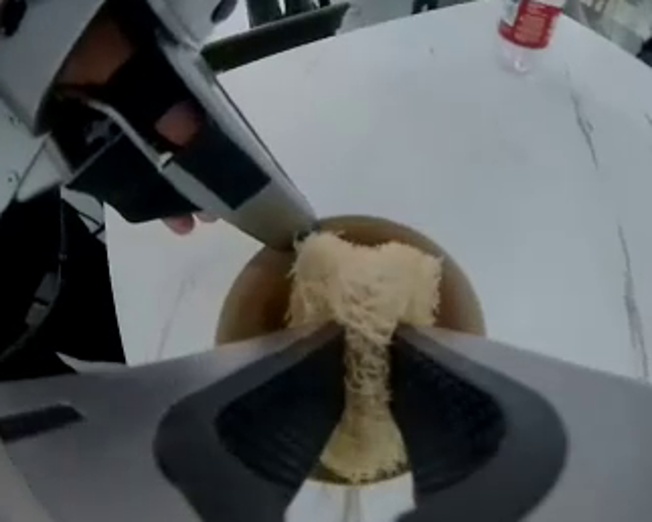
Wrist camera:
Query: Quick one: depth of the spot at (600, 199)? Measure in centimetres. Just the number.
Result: 18.8
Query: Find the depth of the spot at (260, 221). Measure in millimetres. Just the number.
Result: 113
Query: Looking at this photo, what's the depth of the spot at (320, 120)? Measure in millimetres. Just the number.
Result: 250
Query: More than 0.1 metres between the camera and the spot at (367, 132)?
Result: yes
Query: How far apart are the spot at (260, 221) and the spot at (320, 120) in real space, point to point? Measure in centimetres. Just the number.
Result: 17.5
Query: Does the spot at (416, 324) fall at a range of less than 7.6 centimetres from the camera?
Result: no
